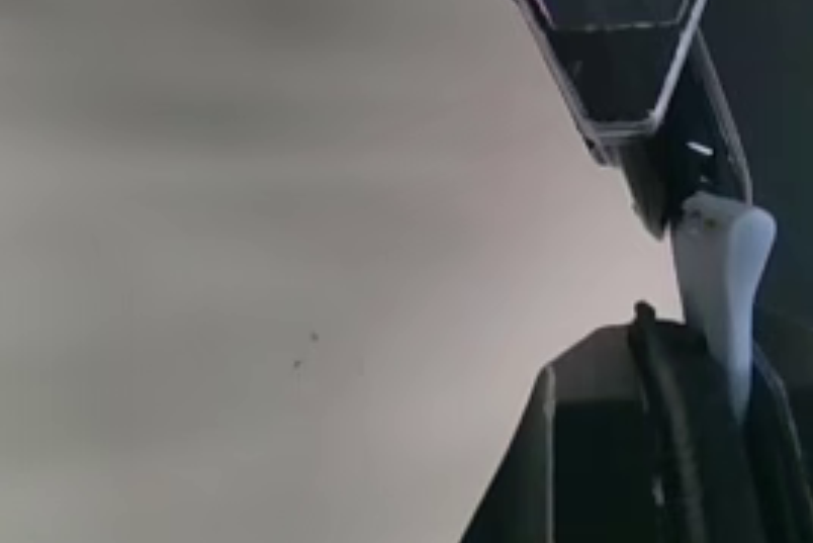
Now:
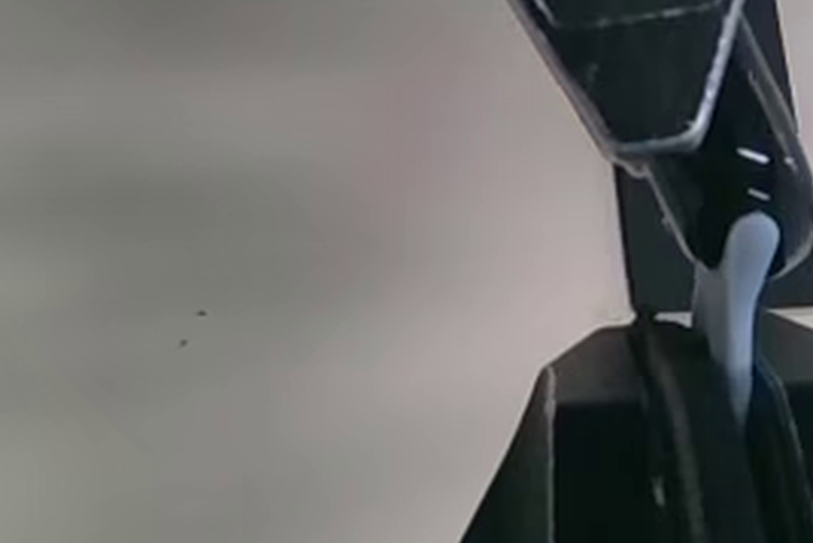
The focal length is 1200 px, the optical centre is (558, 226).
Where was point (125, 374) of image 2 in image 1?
[252, 375]
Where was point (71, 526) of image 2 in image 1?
[201, 510]
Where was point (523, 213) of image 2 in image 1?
[602, 253]
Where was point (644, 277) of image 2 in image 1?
hidden
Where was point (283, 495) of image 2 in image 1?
[385, 498]
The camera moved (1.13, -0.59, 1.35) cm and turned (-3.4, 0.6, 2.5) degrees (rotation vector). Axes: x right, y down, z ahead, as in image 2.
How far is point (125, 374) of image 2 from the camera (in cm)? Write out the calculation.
Same point in image 1: (252, 375)
Lens distortion: small
With the camera's turn undone = (252, 375) rotated by (3.4, -0.6, -2.5) degrees = (246, 317)
Parallax in x = 246 - 125 = 121 px
Pixels from centre = 246 - 558 = -312 px
Depth = (focal length * move right - pixels from centre * move ahead) / parallax = (1200 * 1.13 - (-312) * 1.35) / 121 = (1356 - (-421.2)) / 121 = 1777.2 / 121 = 14.7 cm
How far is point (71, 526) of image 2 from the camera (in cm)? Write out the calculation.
Same point in image 1: (201, 510)
Lens distortion: small
With the camera's turn undone = (201, 510) rotated by (3.4, -0.6, -2.5) degrees = (203, 452)
Parallax in x = 203 - 71 = 132 px
Pixels from centre = 203 - 558 = -355 px
Depth = (focal length * move right - pixels from centre * move ahead) / parallax = (1200 * 1.13 - (-355) * 1.35) / 132 = (1356 - (-479.25)) / 132 = 1835.25 / 132 = 13.9 cm
